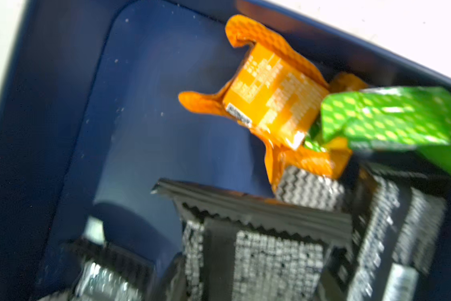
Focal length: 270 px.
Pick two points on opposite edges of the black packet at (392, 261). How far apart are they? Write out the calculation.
Physical span ≈ 4.2 cm
Edges: (345, 251), (430, 270)
Apparent span = √((430 − 345)² + (270 − 251)²) = 87 px
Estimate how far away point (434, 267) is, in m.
0.128
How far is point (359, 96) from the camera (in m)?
0.103
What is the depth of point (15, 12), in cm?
13.6
